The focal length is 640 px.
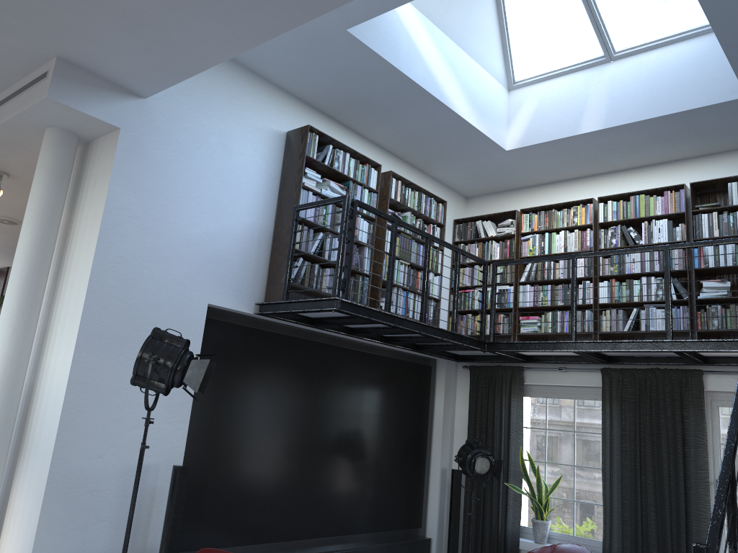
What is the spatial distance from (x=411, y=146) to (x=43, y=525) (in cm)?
474

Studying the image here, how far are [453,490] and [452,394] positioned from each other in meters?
1.08

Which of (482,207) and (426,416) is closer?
(426,416)

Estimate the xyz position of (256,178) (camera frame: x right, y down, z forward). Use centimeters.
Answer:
(-98, -63, 556)

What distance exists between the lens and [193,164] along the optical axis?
507 cm

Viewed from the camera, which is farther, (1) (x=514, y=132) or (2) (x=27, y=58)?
(1) (x=514, y=132)

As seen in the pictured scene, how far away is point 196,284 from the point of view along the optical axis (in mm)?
4983

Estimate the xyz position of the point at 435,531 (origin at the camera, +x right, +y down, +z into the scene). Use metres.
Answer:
(0.73, 3.09, 7.01)

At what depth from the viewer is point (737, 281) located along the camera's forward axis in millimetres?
5935

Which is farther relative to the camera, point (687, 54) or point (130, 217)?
point (687, 54)

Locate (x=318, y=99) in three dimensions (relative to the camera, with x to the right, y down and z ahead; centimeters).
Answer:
(-47, -143, 602)

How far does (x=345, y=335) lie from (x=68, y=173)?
2827 mm

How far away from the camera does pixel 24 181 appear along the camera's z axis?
6022 millimetres

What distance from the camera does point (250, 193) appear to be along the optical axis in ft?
18.0

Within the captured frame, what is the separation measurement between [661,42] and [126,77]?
4.67m

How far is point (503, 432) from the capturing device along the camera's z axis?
6971 mm

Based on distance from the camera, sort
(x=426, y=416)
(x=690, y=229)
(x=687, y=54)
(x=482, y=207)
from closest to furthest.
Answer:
(x=687, y=54)
(x=690, y=229)
(x=426, y=416)
(x=482, y=207)

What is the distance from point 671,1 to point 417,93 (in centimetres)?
236

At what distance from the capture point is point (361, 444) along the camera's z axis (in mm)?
6406

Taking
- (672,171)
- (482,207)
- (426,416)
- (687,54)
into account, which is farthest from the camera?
(482,207)

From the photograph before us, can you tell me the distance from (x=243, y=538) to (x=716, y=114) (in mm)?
5430

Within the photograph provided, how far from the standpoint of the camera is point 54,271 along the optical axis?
15.5 ft

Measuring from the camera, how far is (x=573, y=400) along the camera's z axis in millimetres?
6800
